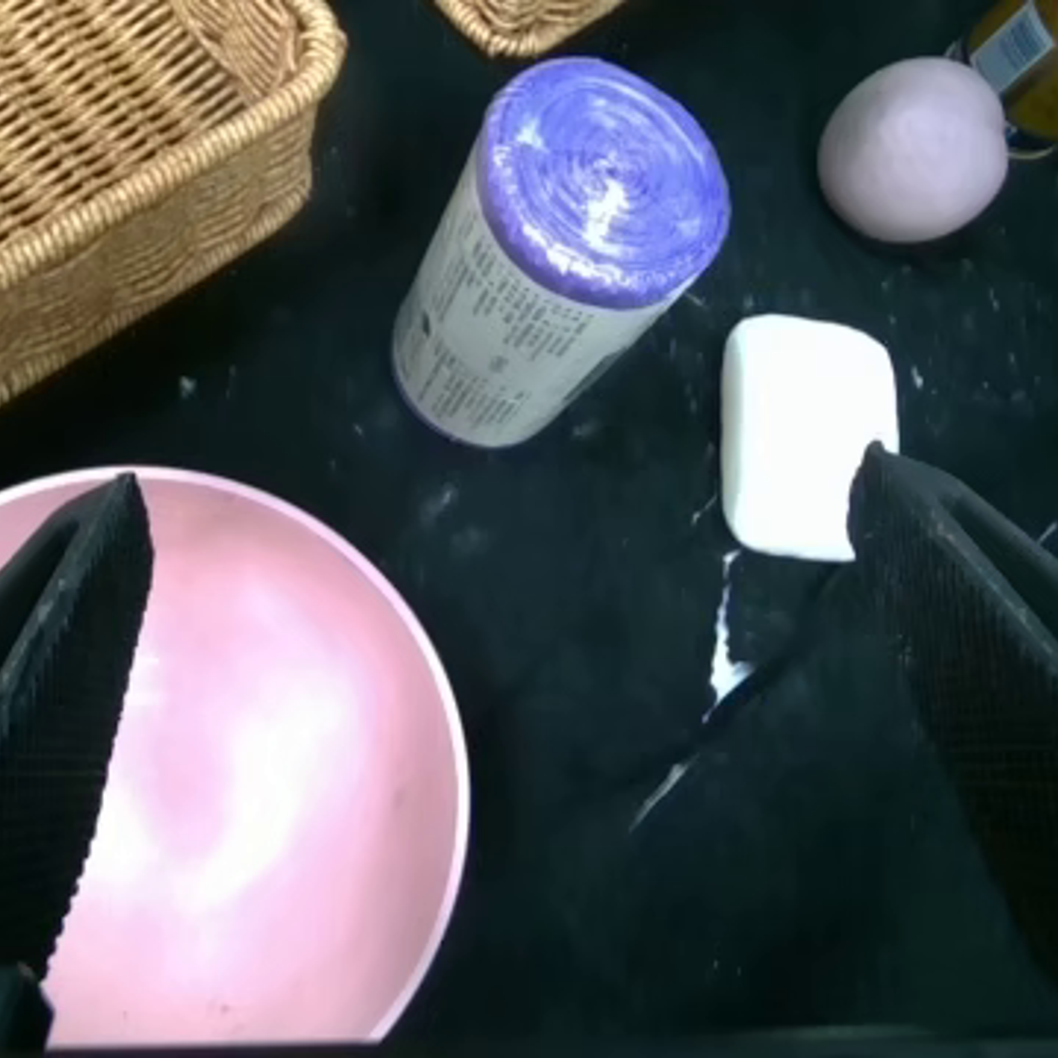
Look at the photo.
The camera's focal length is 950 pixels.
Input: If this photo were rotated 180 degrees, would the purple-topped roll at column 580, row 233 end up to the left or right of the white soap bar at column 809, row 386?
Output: right
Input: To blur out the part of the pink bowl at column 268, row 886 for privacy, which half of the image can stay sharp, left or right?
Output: right
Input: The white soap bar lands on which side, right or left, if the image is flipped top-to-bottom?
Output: right
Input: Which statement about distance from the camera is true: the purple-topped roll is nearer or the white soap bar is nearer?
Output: the purple-topped roll is nearer
